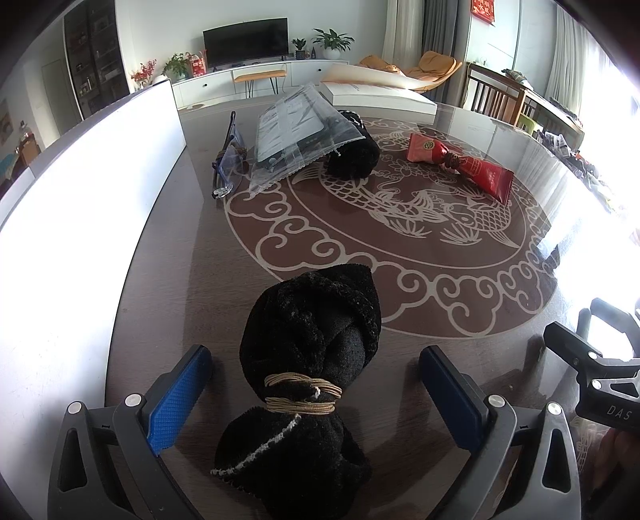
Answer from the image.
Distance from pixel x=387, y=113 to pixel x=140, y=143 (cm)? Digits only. 38.0
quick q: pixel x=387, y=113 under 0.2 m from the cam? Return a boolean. False
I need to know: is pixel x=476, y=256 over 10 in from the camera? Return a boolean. False
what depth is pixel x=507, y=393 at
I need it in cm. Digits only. 9.6
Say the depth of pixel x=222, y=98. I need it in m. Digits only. 2.003
